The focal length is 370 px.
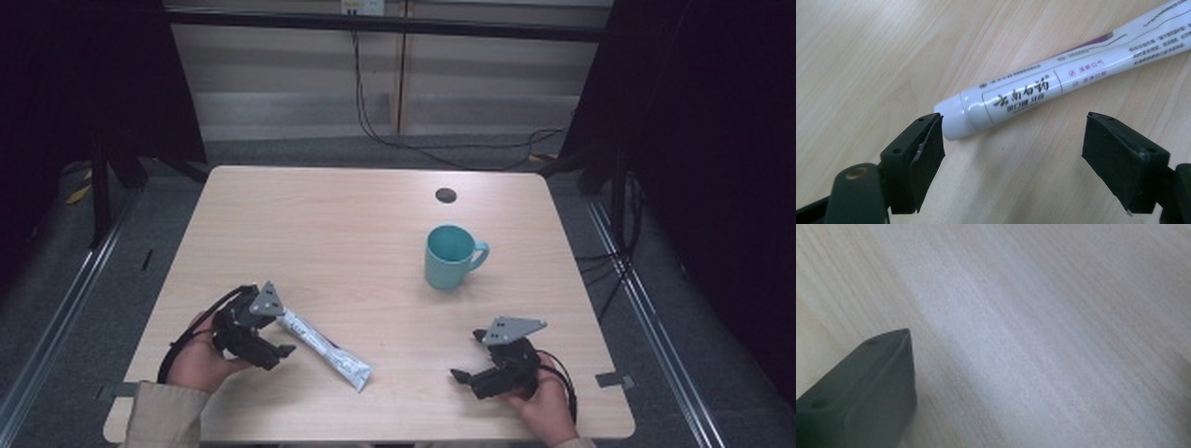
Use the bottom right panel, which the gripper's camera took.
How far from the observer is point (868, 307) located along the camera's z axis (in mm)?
123

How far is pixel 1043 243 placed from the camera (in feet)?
0.42

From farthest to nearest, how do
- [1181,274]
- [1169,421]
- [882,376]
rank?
[1181,274] → [1169,421] → [882,376]

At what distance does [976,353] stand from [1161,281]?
0.06 metres

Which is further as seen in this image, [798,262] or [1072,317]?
[798,262]

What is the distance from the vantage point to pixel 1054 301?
0.385 feet

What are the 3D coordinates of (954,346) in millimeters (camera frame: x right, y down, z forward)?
(-11, 3, 113)

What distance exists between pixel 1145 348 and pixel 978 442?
55 millimetres

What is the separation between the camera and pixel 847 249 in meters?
0.14

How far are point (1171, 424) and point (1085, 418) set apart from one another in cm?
2.3

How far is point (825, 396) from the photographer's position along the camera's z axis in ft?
0.22

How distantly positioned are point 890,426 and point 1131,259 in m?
0.09

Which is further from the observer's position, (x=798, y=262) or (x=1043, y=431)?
(x=798, y=262)

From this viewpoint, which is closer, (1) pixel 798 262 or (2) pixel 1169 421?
(2) pixel 1169 421

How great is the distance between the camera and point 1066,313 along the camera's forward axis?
0.12 meters

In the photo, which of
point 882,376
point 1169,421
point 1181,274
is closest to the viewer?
point 882,376

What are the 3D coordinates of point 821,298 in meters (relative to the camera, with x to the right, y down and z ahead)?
(-0.056, -0.012, 0.126)

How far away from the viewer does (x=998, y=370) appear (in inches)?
4.27

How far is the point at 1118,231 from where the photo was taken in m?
0.13

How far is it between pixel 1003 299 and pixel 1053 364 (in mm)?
27

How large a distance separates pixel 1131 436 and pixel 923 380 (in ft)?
0.20

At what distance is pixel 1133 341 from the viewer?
10.8cm

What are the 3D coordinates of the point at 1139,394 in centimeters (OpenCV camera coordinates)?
(4.1, 1.6, 10.1)
